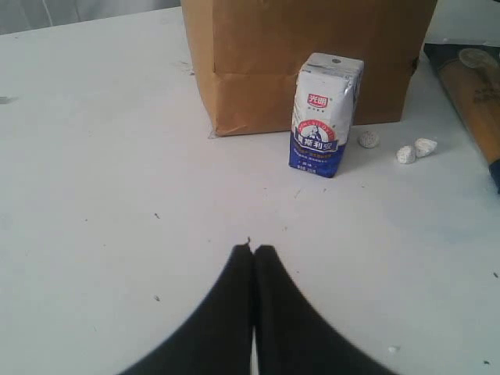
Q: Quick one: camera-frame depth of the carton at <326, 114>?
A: 0.318 m
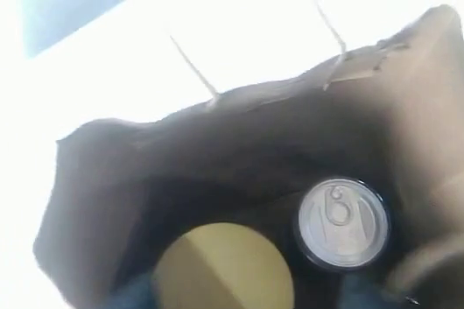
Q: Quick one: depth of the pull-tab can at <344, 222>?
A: 0.326 m
